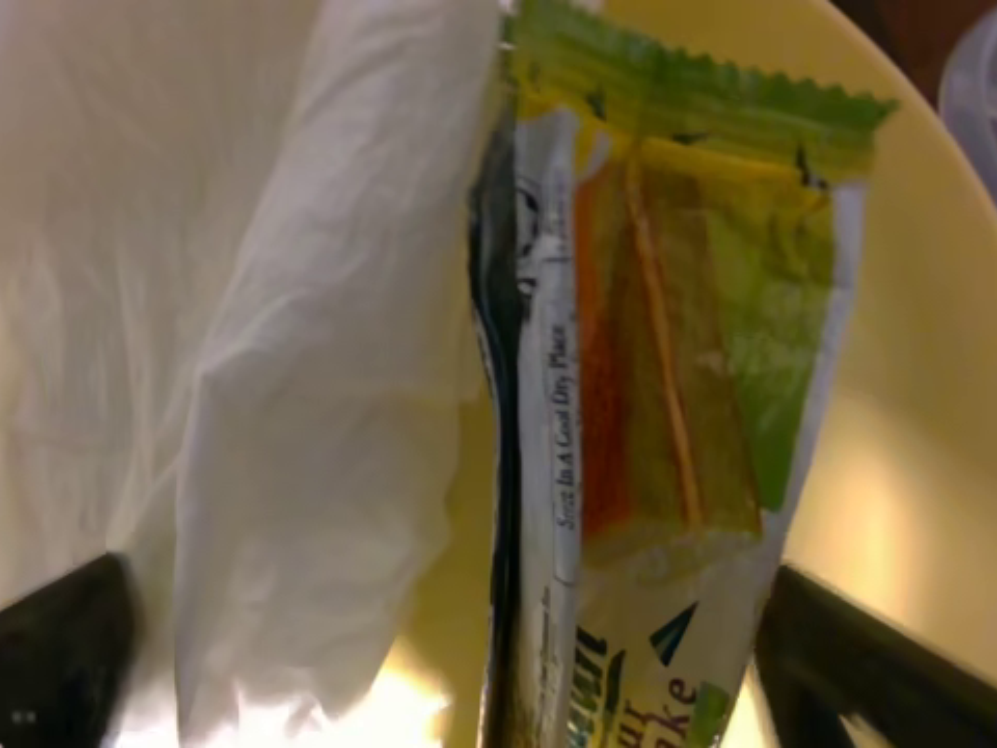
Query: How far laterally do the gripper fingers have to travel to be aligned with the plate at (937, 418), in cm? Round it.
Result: It's 8 cm right.
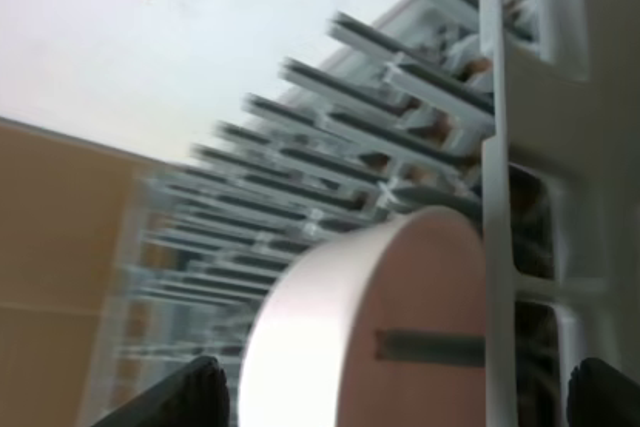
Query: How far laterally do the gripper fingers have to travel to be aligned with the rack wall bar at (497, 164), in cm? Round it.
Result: It's 3 cm right.
